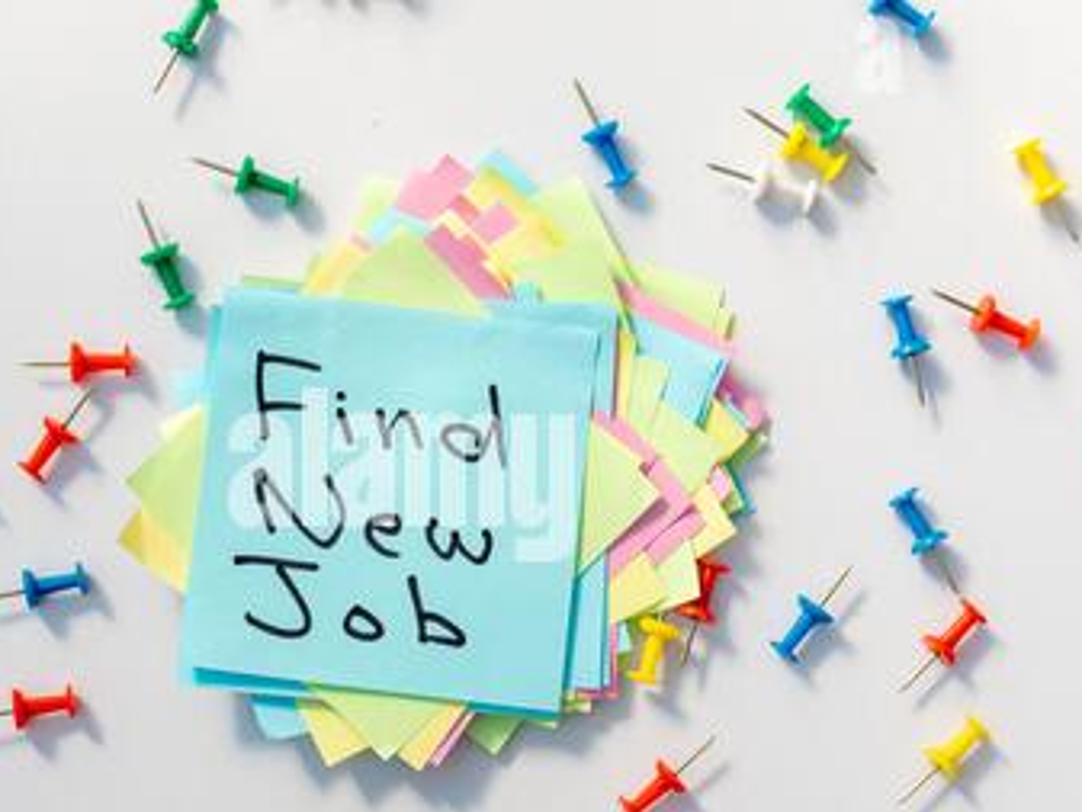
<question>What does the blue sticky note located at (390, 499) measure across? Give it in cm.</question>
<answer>About 8.0 cm</answer>
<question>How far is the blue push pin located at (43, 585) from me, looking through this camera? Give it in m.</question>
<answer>About 0.468 m</answer>
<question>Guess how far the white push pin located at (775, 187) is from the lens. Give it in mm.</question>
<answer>About 459 mm</answer>
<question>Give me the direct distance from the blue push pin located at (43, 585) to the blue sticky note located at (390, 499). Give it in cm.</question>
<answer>About 7.2 cm</answer>
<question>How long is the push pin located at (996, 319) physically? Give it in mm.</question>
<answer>About 21 mm</answer>
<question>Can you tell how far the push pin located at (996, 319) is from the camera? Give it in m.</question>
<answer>About 0.453 m</answer>
